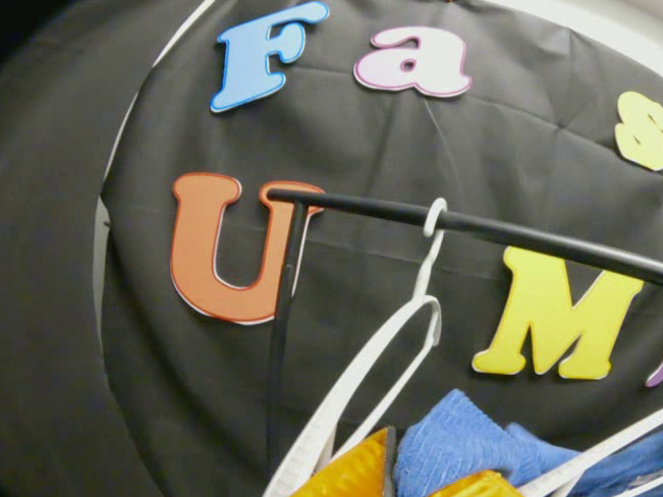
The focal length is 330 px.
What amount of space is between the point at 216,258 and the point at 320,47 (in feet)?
1.593

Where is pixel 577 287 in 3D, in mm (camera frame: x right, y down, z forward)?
(439, 70, 460)

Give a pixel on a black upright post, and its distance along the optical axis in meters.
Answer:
(281, 323), 0.342 meters

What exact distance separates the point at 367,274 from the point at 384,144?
25.1cm

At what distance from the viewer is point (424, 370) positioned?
505 mm

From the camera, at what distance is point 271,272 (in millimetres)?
538

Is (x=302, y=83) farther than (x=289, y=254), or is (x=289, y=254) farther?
(x=302, y=83)

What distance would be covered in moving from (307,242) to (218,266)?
170mm

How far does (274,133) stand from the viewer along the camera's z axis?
0.546 m

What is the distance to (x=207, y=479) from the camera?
2.069ft

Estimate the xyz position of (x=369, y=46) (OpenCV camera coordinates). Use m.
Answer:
(0.041, -0.446, 0.514)

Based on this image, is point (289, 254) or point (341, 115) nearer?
point (289, 254)

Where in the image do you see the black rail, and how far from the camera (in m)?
[572,246], 0.158 m

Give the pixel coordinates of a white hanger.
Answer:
[642,424]

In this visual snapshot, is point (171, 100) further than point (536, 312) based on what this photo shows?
Yes

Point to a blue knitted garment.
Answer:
(460, 445)

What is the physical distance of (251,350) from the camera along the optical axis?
551mm

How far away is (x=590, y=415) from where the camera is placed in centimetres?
44.3

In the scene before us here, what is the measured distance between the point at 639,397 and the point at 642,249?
399 mm

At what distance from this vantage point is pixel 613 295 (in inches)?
17.22

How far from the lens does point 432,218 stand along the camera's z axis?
0.702 feet
